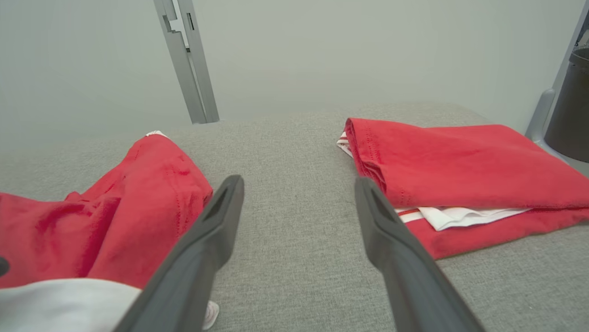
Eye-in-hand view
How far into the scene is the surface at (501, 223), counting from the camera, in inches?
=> 8.6 inches
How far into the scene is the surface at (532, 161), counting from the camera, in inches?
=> 10.4 inches
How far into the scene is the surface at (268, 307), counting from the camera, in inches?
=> 7.4 inches
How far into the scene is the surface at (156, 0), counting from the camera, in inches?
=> 23.1 inches
